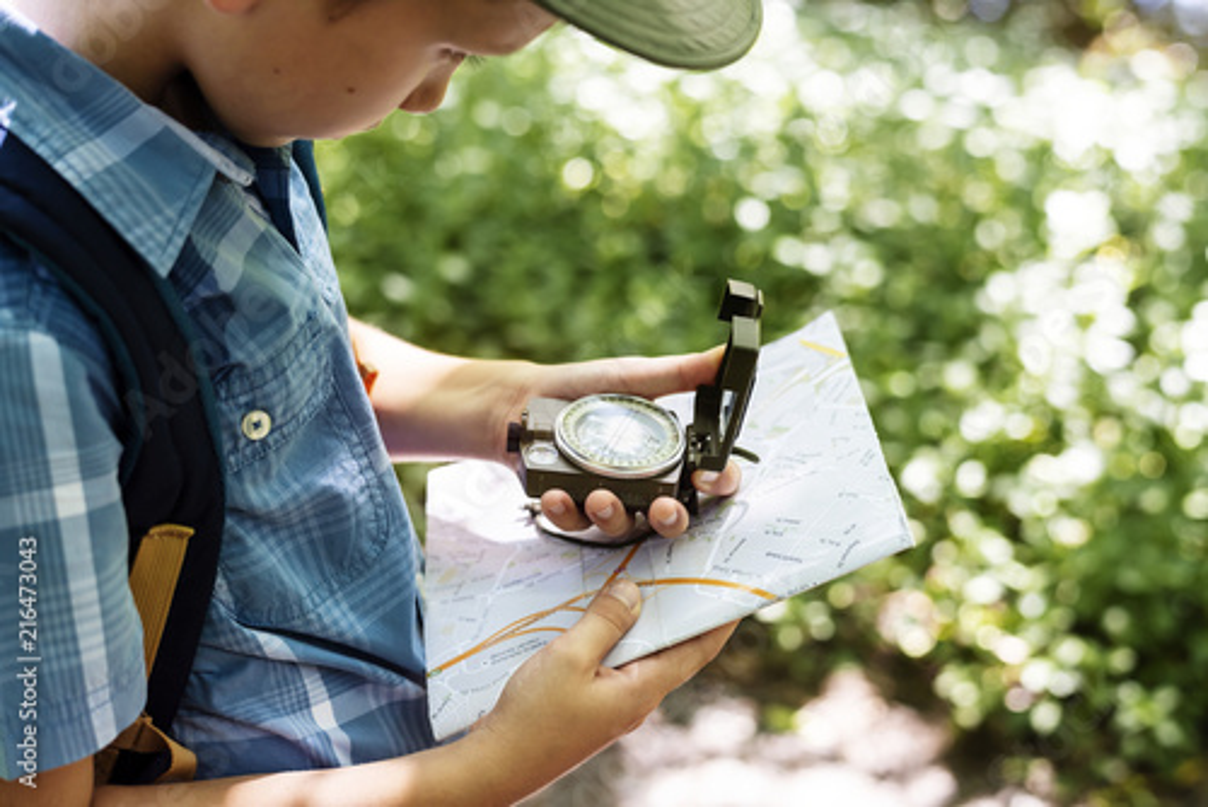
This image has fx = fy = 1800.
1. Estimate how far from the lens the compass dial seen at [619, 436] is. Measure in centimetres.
~68 cm
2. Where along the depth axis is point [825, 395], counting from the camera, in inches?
~28 in
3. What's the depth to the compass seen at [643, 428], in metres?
~0.69 m
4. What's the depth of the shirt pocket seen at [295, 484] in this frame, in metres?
~0.61 m
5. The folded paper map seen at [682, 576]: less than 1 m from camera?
Yes
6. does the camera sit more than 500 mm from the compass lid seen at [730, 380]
Yes
